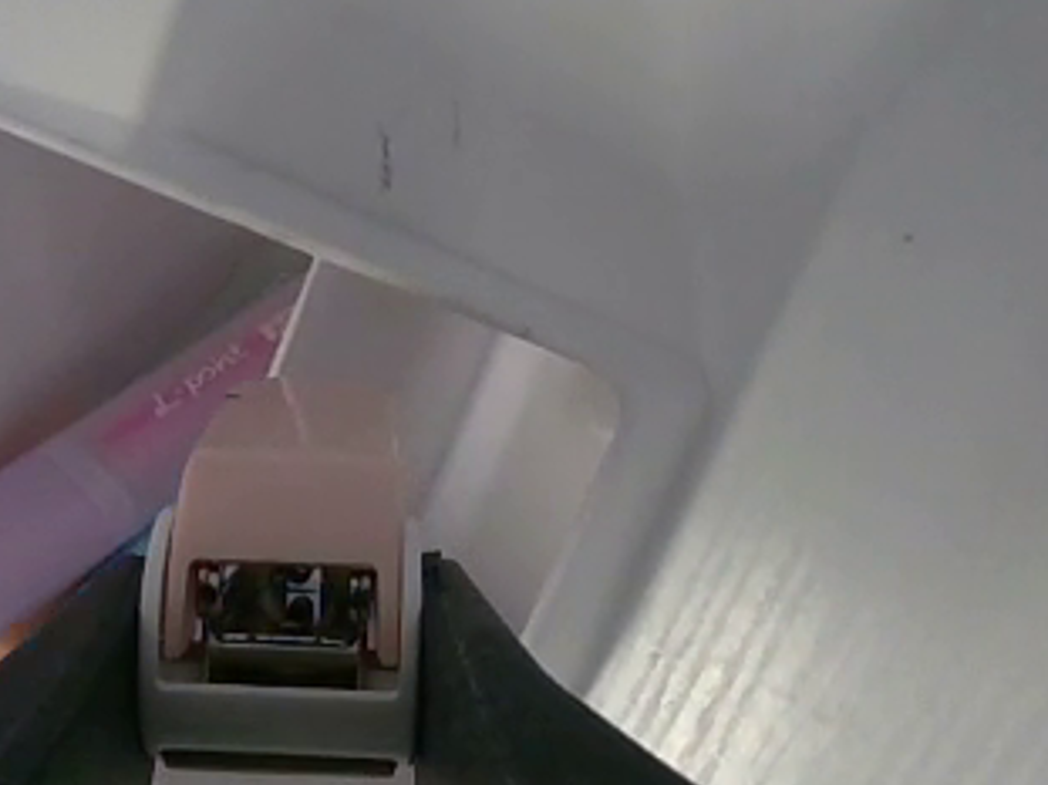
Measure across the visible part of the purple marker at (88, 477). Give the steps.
Actual span ≈ 2.0 cm
Edges: (61, 436), (128, 538)
Apparent span = √((128 − 61)² + (538 − 436)²) = 122 px
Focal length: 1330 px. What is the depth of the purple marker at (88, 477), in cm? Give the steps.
Distance = focal length × actual span / apparent span = 1330 × 2.0 / 122 = 21.8 cm
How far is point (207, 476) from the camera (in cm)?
13.5
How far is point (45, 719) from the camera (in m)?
0.099
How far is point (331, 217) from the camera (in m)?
0.256
